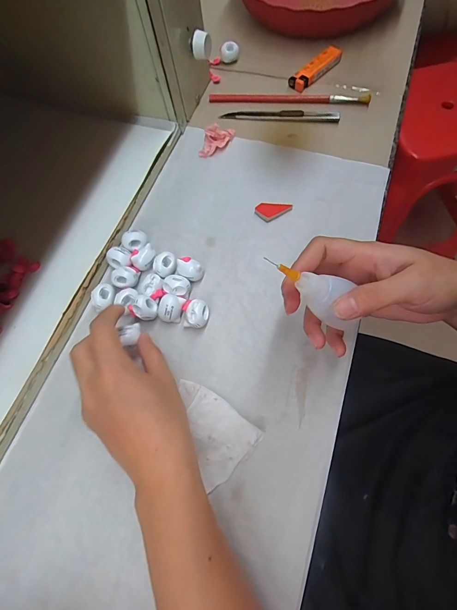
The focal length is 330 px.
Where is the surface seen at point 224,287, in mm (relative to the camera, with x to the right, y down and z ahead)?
(-4, -17, 319)

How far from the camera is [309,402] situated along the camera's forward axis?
0.267m

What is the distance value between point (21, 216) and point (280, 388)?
1.305 feet

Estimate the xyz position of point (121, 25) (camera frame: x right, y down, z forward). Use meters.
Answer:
(-0.099, -0.260, 0.304)

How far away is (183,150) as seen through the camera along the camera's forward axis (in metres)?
0.401

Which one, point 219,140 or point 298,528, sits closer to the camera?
point 298,528

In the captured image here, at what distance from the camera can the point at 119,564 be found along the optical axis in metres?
0.238

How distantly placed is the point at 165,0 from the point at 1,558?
493mm

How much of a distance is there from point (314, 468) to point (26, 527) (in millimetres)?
225

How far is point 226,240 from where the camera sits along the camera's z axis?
13.18 inches

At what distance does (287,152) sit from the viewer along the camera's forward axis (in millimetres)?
370

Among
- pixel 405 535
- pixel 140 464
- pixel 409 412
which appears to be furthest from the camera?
pixel 409 412

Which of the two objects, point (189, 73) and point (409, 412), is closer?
point (409, 412)

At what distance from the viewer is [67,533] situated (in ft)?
0.811

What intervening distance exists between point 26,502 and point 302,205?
36.2 cm

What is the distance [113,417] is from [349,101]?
1.405 feet

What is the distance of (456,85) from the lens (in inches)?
28.25

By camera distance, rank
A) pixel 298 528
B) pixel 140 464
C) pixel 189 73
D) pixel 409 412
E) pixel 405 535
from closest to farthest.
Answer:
pixel 140 464 → pixel 298 528 → pixel 405 535 → pixel 409 412 → pixel 189 73

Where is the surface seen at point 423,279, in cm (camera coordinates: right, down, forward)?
(12.4, -1.6, 20.8)

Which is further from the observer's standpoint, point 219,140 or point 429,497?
point 219,140

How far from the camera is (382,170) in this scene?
1.156ft

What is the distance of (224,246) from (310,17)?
335 mm

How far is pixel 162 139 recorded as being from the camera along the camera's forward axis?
0.376 meters
